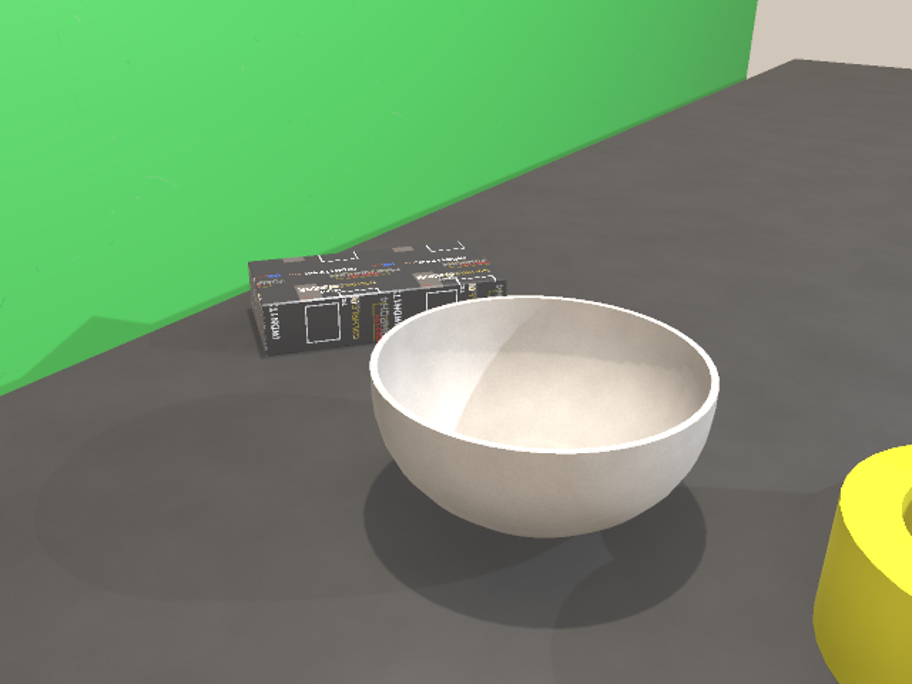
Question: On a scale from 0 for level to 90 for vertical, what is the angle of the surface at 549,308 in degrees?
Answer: roughly 89 degrees

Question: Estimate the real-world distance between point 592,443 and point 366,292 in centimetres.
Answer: roughly 16.2 cm

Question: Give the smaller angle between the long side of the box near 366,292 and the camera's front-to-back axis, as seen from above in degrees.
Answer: roughly 72 degrees

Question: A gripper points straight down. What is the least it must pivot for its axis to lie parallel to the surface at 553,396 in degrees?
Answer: roughly 44 degrees

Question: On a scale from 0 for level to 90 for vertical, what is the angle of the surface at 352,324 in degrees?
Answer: roughly 90 degrees

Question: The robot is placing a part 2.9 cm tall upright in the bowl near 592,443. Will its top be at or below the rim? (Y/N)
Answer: Y

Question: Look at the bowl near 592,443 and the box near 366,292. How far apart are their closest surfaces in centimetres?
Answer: roughly 9.6 cm

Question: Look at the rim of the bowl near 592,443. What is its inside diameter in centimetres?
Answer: roughly 12.7 cm

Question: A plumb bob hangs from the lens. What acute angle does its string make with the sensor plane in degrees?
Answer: roughly 25 degrees

